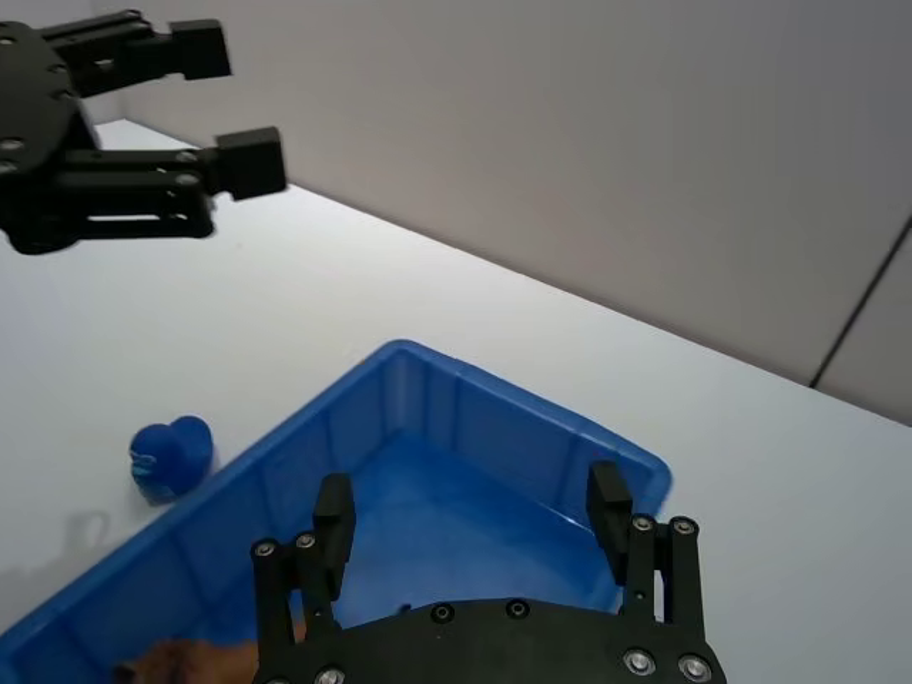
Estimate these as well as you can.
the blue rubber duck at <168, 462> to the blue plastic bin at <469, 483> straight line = 17.6 centimeters
